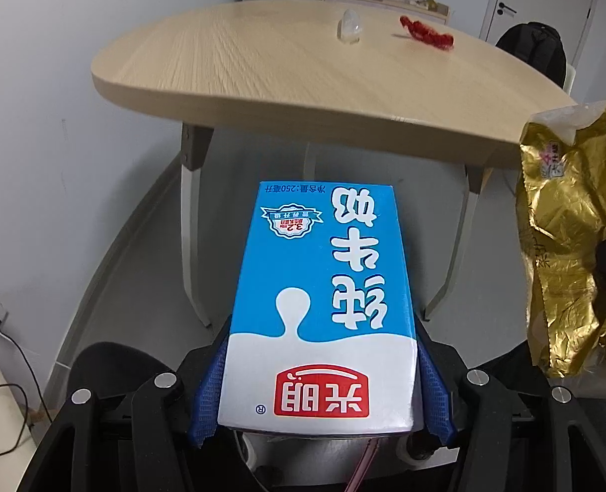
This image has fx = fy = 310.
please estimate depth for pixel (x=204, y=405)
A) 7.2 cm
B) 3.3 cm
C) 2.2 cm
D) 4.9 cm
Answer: A
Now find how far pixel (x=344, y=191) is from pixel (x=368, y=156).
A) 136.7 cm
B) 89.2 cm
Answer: A
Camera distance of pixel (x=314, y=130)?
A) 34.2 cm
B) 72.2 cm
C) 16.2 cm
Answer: C
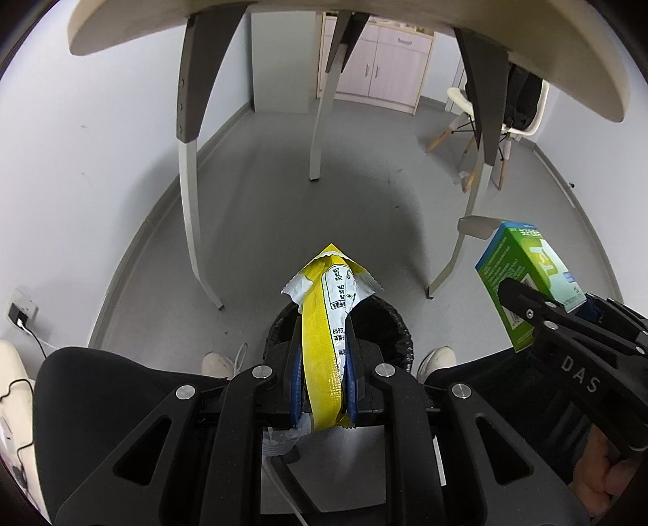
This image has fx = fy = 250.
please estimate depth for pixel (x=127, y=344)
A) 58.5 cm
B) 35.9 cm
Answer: A
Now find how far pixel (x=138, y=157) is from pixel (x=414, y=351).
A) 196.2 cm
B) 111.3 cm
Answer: B
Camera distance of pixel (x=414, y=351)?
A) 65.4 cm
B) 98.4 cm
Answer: A
